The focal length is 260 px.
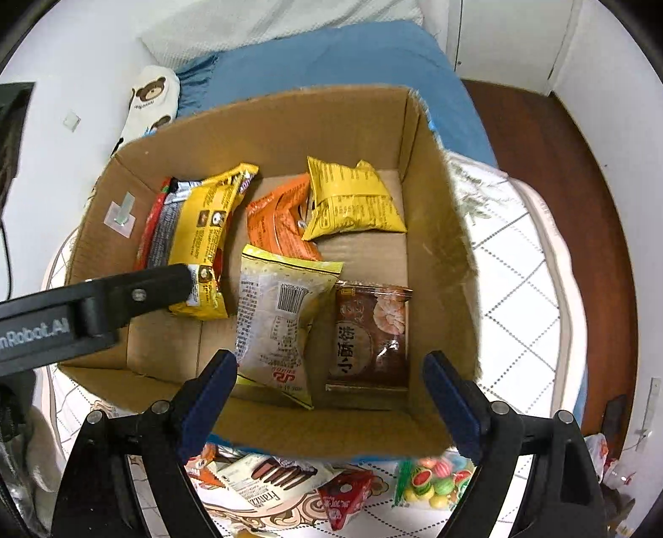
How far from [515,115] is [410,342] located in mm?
1684

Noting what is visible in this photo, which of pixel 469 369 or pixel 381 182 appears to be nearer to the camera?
pixel 469 369

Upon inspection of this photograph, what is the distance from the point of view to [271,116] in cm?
19.6

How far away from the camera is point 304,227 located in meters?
0.219

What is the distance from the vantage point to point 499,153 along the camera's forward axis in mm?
1022

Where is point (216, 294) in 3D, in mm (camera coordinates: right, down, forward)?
(-99, 21, 210)

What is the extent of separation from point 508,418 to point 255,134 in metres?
0.266

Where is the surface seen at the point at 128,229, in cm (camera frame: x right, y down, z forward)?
(-24.8, -5.1, 24.6)

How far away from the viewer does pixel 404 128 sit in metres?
0.203

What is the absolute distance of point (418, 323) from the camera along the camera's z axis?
18.4 centimetres

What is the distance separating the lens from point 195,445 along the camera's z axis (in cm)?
6.2

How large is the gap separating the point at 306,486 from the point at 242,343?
0.141 meters

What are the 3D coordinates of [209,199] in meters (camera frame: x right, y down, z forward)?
(-0.118, -0.068, 0.228)

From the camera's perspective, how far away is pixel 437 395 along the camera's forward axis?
8.9cm

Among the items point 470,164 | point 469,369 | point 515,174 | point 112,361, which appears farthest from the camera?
point 515,174

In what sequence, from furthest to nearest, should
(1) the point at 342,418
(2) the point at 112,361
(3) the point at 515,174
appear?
1. (3) the point at 515,174
2. (2) the point at 112,361
3. (1) the point at 342,418

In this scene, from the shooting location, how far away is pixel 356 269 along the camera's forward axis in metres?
0.228

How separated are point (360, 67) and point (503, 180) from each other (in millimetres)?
786

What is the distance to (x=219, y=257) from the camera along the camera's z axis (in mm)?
222

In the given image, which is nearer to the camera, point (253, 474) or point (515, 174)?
point (253, 474)

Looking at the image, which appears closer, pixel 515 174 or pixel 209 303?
pixel 209 303

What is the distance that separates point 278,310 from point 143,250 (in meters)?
0.185
